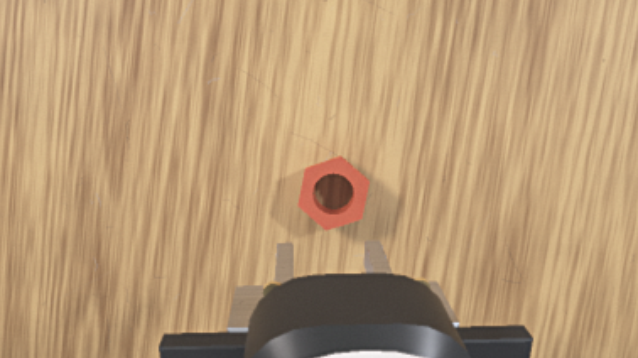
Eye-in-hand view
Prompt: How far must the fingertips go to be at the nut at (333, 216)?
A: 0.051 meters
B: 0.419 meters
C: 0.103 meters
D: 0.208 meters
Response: C

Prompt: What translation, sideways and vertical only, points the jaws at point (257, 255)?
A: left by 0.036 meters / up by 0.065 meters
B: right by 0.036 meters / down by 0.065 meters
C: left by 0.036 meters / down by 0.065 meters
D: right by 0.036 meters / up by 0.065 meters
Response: C

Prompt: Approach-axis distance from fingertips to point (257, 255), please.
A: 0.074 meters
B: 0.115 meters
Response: B

